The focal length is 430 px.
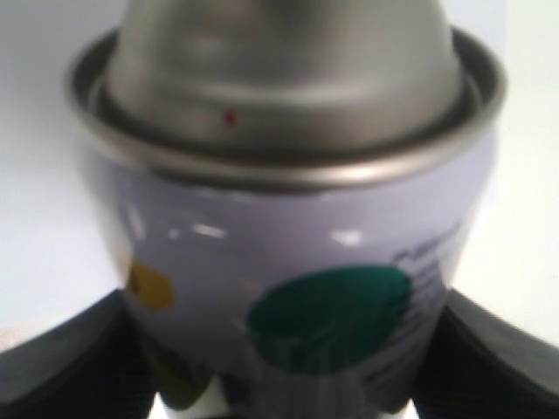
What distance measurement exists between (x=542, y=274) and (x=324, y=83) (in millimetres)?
154

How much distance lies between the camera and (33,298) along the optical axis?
0.156 meters

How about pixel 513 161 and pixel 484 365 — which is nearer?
pixel 484 365

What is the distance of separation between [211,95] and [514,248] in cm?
16.9

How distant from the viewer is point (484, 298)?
8.73 inches

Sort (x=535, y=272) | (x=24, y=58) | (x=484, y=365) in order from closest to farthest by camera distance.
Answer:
(x=484, y=365)
(x=24, y=58)
(x=535, y=272)

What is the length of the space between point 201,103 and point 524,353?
0.167m

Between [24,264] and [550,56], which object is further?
[550,56]

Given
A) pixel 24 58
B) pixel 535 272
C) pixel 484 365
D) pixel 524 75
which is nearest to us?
pixel 484 365

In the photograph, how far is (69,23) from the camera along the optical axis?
0.138m

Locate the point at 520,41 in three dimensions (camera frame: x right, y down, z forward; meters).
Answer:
(0.106, -0.066, 0.190)

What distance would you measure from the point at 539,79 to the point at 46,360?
217mm

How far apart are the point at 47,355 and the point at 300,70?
6.59 inches

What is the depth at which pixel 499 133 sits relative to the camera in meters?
0.201

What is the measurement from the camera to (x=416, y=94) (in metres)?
0.220

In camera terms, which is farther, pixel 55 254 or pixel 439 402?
pixel 55 254

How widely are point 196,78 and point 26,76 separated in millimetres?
81

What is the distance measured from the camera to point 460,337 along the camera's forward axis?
3.26 inches

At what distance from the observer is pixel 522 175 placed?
0.210 m

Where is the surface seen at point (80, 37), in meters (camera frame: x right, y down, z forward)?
(-0.063, -0.050, 0.139)

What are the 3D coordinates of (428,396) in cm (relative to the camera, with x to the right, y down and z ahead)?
(3.4, 4.6, 9.7)

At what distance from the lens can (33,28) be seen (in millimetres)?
135

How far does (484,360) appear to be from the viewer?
3.02 inches
